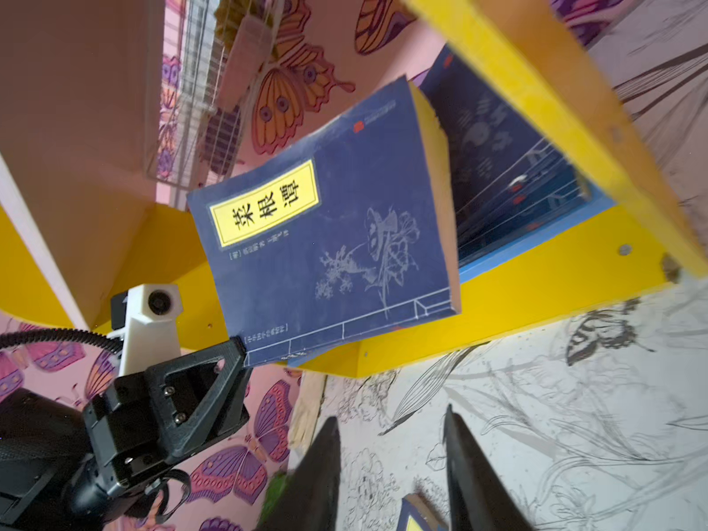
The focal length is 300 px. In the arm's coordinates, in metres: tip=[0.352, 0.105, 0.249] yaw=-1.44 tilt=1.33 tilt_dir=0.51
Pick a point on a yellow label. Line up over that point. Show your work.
Yellow label: at (269, 205)
Where the gripper would land: (682, 468)
Error right in the image ~ -0.080 m
Error up in the image ~ 0.142 m
Image right, in the arm's axes = (cos(yaw), sin(yaw)) = (cos(-1.44), sin(-1.44)) = (0.130, -0.991)
Image up, in the arm's axes = (-sin(yaw), cos(yaw)) = (0.991, 0.130)
Move = error right * image right + error up * image up = -0.080 * (0.130, -0.991) + 0.142 * (0.991, 0.130) = (0.130, 0.098) m
Goal = tip + move = (0.352, 0.105) + (0.130, 0.098) = (0.482, 0.203) m
Length of the move = sqrt(0.130**2 + 0.098**2) = 0.163 m
Lined up before moving (within 0.02 m)? 0.163 >= 0.02, so no
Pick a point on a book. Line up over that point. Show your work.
Book: at (328, 236)
Where the gripper would land: (682, 468)
Error right in the image ~ -0.053 m
Error up in the image ~ 0.111 m
Image right, in the arm's axes = (cos(yaw), sin(yaw)) = (cos(-1.44), sin(-1.44)) = (0.130, -0.991)
Image up, in the arm's axes = (-sin(yaw), cos(yaw)) = (0.991, 0.130)
Move = error right * image right + error up * image up = -0.053 * (0.130, -0.991) + 0.111 * (0.991, 0.130) = (0.103, 0.067) m
Goal = tip + move = (0.352, 0.105) + (0.103, 0.067) = (0.455, 0.172) m
Length of the move = sqrt(0.103**2 + 0.067**2) = 0.123 m
Lined up before moving (within 0.02 m)? 0.123 >= 0.02, so no
